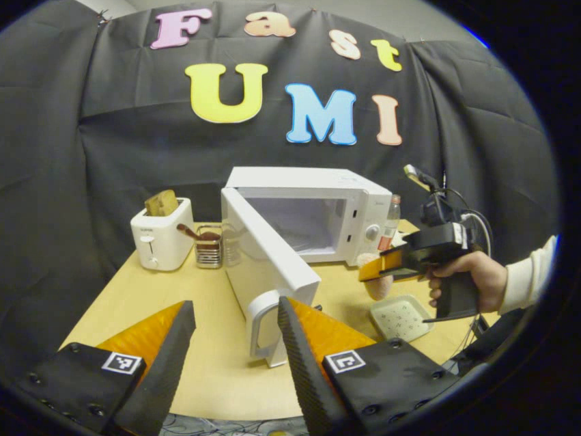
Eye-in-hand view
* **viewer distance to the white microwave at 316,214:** 714 mm.
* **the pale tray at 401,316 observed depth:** 445 mm.
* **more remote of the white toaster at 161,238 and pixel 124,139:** Pixel 124,139.
